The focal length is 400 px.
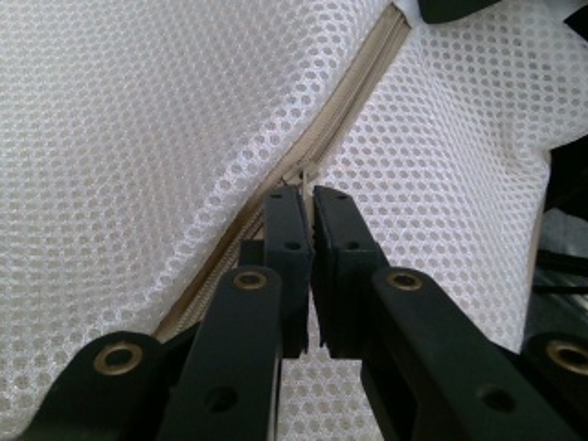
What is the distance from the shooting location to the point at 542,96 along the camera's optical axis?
0.170 metres

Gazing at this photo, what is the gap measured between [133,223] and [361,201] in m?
0.068

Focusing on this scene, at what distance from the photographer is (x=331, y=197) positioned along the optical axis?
0.102 m

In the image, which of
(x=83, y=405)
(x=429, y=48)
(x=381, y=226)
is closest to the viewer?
(x=83, y=405)

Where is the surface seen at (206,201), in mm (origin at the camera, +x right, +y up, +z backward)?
(-22, 5, -100)

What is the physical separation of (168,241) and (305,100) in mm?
54

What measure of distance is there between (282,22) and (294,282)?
85 millimetres

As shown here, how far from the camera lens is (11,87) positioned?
4.97 inches

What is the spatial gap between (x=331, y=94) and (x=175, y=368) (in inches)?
3.60

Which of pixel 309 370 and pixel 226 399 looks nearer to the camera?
pixel 226 399

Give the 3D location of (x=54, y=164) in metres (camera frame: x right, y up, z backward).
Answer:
(-0.073, 0.017, -0.117)

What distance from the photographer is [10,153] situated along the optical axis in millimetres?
115

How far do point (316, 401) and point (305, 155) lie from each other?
67 mm

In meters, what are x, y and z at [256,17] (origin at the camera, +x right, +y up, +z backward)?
(-0.013, 0.067, -0.130)

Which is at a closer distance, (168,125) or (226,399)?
(226,399)

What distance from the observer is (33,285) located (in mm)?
100

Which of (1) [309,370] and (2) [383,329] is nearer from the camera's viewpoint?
(2) [383,329]

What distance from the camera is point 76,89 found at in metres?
0.132

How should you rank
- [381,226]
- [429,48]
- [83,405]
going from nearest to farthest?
1. [83,405]
2. [381,226]
3. [429,48]

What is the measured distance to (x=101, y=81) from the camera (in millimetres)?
134

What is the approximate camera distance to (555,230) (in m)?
1.215

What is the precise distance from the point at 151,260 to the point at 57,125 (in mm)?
61

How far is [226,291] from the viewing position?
7.0 centimetres
